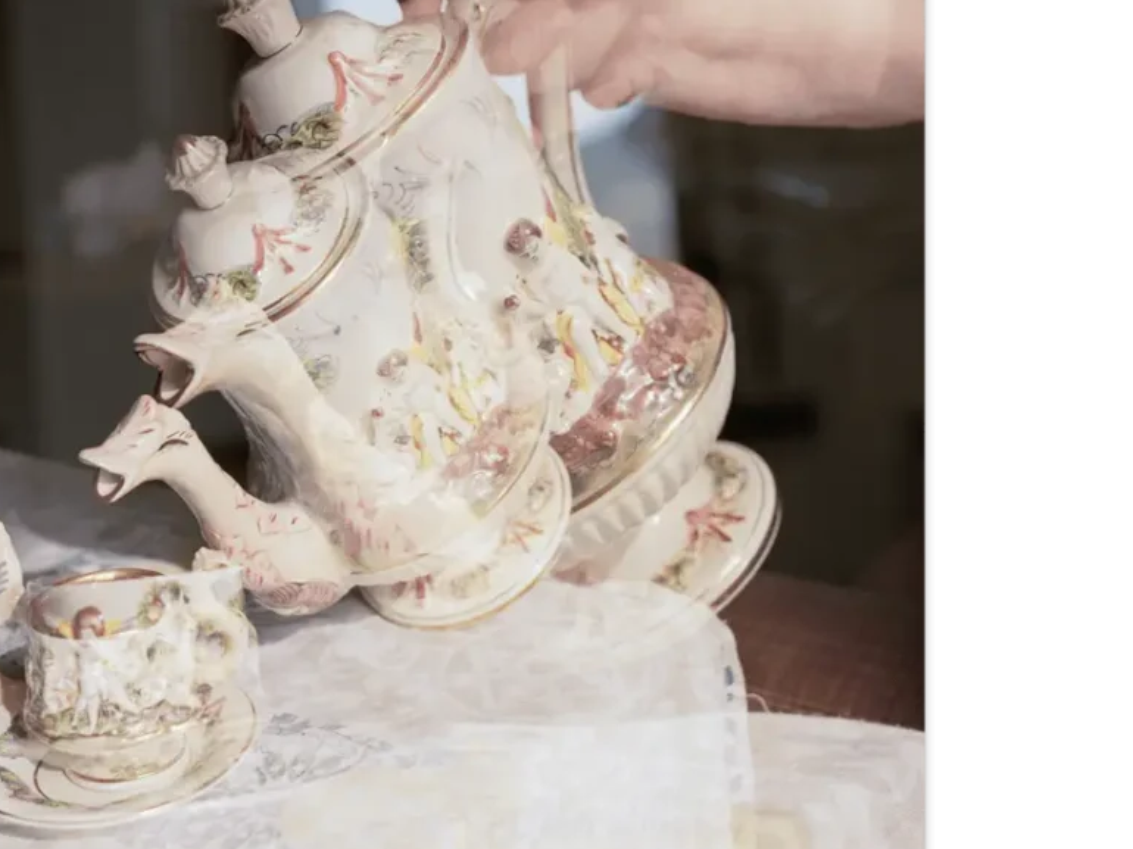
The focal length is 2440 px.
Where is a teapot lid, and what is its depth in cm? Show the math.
Pixel: (327, 71)
Edge pixels: (246, 68), (442, 80)
Size in the image = √((442 - 246)² + (80 - 68)²) = 196 px
Real size ≈ 7.6 cm
Depth = focal length · real size / size in the image = 2440 · 7.6 / 196 = 94.6 cm
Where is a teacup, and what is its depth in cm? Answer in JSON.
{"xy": [105, 655], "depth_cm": 91.0}
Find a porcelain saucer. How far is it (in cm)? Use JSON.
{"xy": [77, 801], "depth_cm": 91.7}
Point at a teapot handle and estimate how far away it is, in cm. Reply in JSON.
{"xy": [480, 9], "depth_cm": 96.8}
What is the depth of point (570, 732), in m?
0.938
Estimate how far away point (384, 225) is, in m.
0.936
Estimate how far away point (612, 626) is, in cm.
97.9
